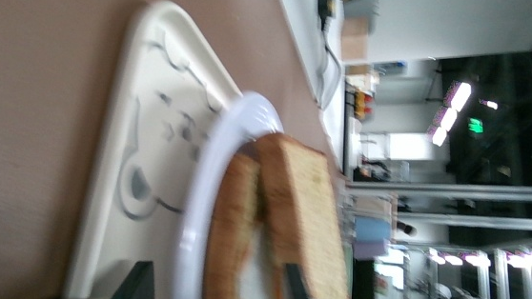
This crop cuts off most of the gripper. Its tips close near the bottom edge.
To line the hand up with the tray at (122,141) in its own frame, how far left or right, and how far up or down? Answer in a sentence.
The gripper should go 2 inches left and 3 inches up.
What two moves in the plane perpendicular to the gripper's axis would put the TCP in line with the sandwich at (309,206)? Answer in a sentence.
It's 2 inches right and 1 inch up.
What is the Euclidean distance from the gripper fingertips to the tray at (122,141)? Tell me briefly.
3 inches away.
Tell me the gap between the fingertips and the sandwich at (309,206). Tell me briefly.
Approximately 3 inches.
